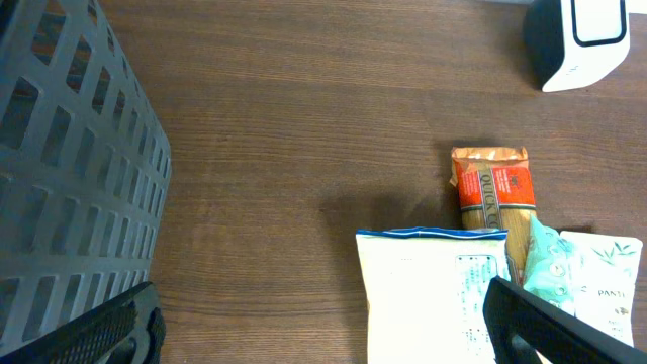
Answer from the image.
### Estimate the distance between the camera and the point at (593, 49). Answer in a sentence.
The depth is 38.5 cm.

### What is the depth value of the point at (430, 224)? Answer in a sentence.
It's roughly 37.7 cm from the lens.

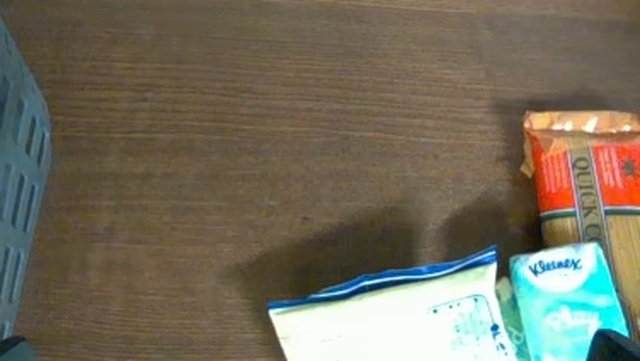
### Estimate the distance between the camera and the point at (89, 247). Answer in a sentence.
The depth is 34.8 cm.

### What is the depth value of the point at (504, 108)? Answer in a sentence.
It's roughly 40.6 cm from the lens.

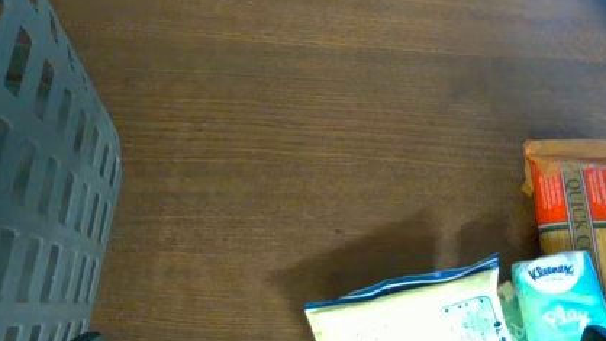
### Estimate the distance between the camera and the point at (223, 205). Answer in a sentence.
The depth is 37.0 cm.

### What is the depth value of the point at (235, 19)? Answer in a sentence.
It's roughly 42.0 cm from the lens.

